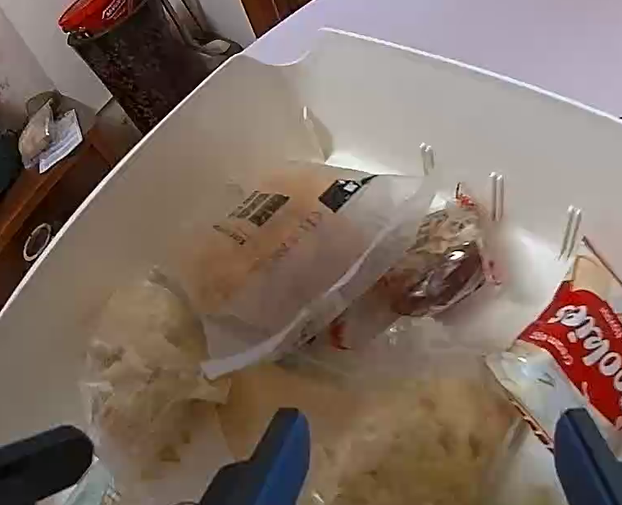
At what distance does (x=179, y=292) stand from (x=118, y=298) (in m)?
0.033

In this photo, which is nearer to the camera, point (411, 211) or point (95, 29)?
point (411, 211)

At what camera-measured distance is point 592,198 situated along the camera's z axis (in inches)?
6.82

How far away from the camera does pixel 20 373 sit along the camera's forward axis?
0.652 ft

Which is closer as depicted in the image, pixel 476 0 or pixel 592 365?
pixel 592 365

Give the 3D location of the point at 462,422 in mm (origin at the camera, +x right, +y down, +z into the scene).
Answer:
(49, 57, 155)

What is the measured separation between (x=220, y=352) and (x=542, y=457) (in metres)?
0.127

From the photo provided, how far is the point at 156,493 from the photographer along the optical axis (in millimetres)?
171

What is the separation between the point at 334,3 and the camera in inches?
15.87

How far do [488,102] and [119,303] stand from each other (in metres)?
0.176

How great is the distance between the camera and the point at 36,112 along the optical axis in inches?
46.67

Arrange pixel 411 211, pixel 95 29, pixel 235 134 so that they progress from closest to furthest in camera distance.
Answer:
1. pixel 411 211
2. pixel 235 134
3. pixel 95 29

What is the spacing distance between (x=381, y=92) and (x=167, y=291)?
0.427 feet

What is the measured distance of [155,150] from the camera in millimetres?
215

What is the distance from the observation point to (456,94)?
189 millimetres

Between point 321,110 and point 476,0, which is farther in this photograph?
point 476,0

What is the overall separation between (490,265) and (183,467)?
5.81 inches

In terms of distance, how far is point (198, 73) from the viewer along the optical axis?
4.342 feet

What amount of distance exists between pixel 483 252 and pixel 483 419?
0.225 ft

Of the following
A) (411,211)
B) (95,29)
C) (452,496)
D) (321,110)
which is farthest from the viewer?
(95,29)

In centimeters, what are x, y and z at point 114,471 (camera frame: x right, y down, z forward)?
(-8.0, 8.0, 17.0)

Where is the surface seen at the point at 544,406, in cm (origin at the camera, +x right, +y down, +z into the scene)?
(7.9, 5.3, 15.2)

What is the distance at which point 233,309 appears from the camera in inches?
6.75
